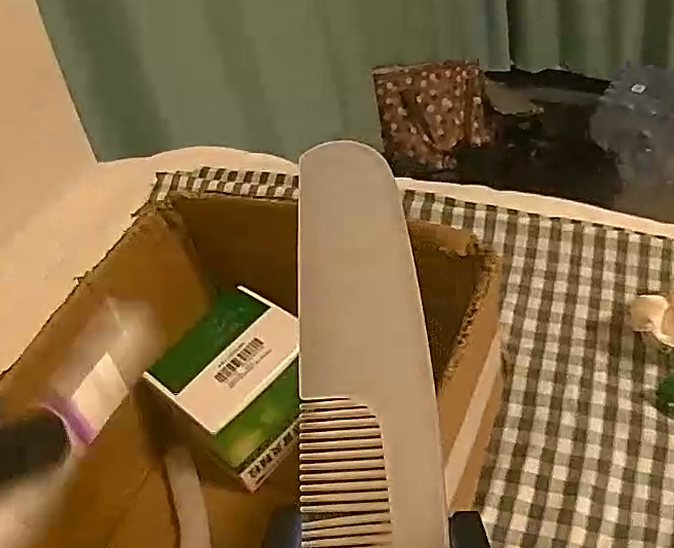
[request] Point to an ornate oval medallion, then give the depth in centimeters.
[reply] I don't see the ornate oval medallion anywhere in the frame.
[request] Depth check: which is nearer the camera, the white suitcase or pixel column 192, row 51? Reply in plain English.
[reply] I don't see the white suitcase anywhere in the frame.
